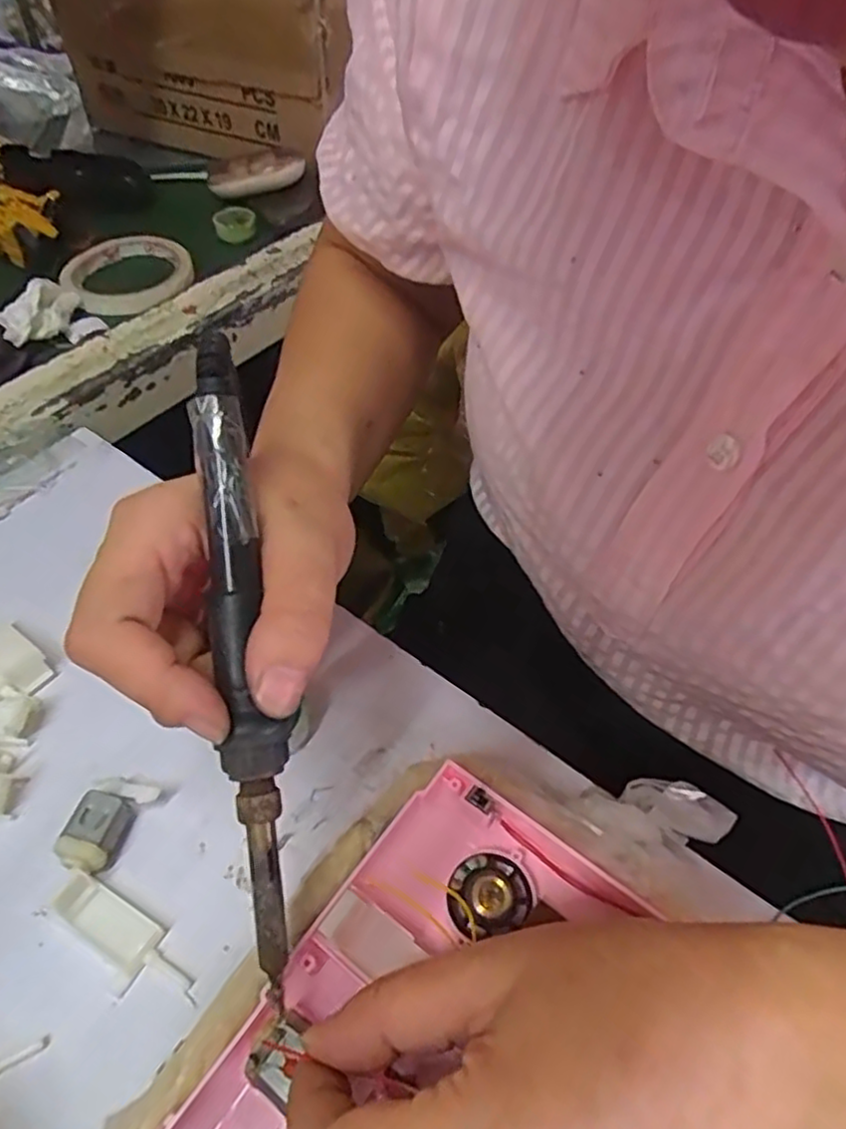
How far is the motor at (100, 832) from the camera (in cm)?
26.7
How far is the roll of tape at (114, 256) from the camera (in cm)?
52.3
